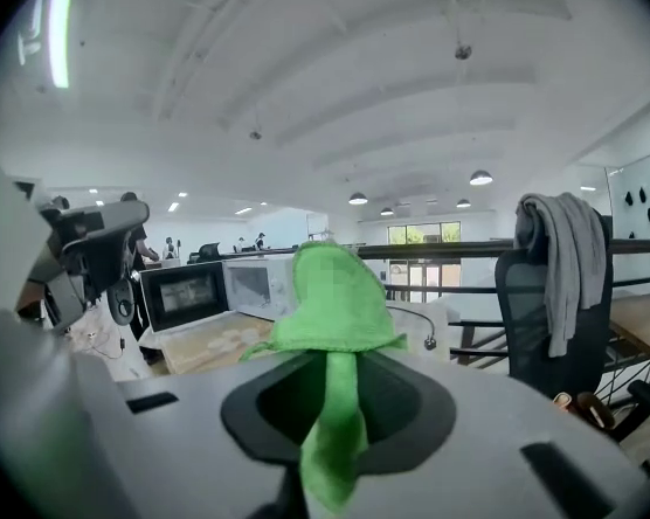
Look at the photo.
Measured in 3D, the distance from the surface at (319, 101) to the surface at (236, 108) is 1.5 m.
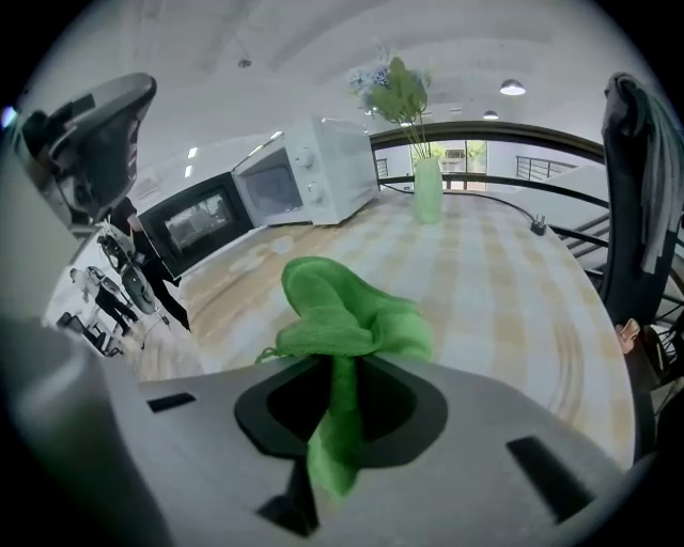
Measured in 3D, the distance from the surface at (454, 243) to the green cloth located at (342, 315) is 0.2 m.
